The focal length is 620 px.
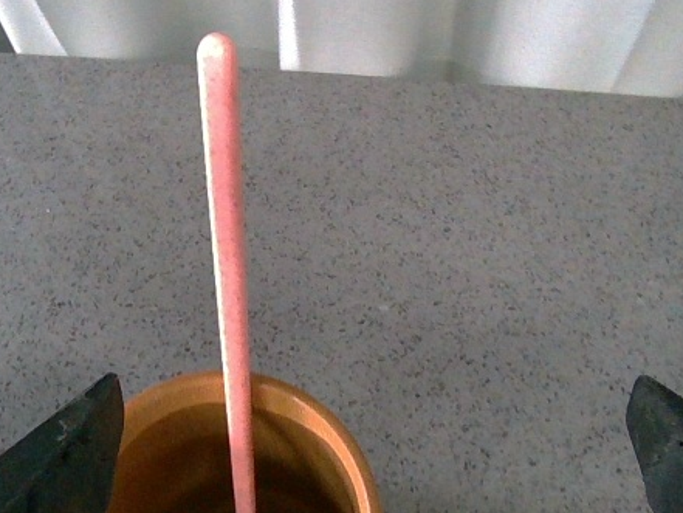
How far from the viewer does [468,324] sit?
1.031ft

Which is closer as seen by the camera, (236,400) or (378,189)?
(236,400)

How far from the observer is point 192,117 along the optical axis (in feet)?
1.29

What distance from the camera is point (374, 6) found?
373 millimetres

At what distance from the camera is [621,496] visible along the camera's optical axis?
271 millimetres

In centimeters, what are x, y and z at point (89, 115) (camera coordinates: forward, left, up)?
(39.7, 16.7, 9.3)

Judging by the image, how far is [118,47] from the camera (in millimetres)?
426

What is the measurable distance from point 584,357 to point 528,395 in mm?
36

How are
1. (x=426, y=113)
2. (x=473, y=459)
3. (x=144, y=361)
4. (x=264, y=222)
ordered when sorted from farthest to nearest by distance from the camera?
(x=426, y=113) → (x=264, y=222) → (x=144, y=361) → (x=473, y=459)

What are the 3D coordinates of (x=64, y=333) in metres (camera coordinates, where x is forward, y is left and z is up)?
(0.312, 0.144, -0.040)

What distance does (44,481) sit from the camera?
7.3 cm

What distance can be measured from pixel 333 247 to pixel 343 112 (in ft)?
0.34

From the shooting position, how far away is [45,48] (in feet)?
1.40

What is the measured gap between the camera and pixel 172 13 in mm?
420

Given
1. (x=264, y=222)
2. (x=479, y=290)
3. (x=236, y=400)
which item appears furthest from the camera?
(x=264, y=222)

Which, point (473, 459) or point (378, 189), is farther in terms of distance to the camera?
point (378, 189)

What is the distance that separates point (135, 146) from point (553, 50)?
267 millimetres

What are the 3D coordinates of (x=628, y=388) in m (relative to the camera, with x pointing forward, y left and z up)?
(0.297, -0.135, -0.062)

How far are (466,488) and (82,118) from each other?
1.052 feet

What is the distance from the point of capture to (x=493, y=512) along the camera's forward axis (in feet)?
0.87

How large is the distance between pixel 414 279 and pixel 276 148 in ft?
0.40

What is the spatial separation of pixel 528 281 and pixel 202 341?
17.2cm

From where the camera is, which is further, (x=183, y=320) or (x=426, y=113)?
(x=426, y=113)
